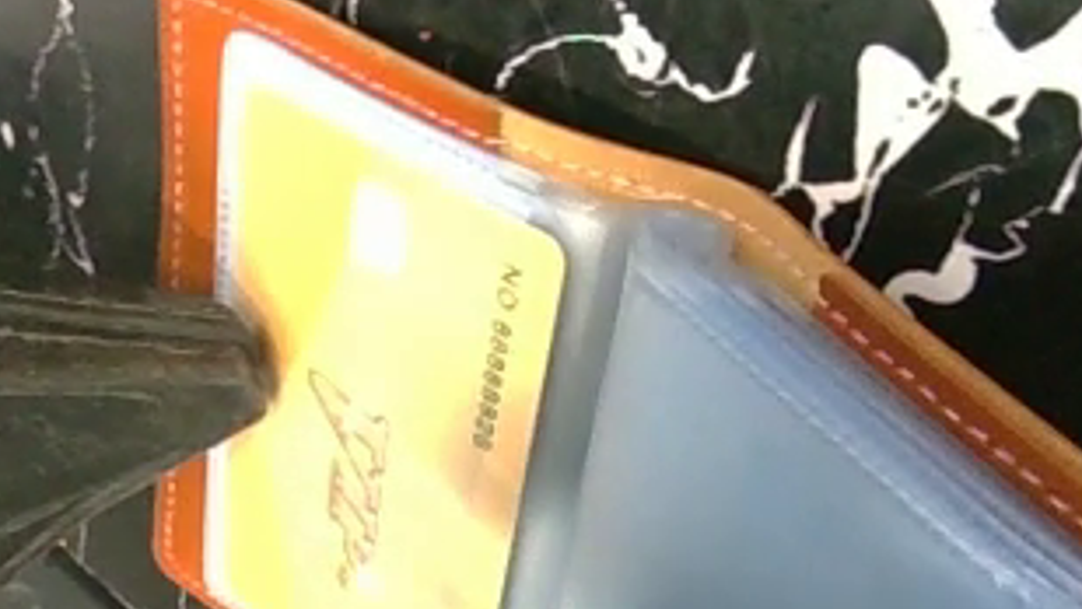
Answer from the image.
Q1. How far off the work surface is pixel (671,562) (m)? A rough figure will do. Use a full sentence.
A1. Measured up from the work surface, pixel (671,562) is at 0.02 meters.

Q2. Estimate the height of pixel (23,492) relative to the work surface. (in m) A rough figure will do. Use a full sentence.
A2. Relative to the work surface, the height of pixel (23,492) is 0.04 meters.

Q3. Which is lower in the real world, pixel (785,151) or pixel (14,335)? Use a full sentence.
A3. Of pixel (785,151) and pixel (14,335), pixel (785,151) is lower.

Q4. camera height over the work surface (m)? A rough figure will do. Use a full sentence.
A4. The lens's height over the work surface is 0.12 meters.

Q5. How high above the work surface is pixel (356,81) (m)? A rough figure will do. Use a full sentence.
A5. Pixel (356,81) is 0.00 meters above the work surface.

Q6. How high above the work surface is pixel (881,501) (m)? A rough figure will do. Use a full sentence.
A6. Measured up from the work surface, pixel (881,501) is at 0.02 meters.

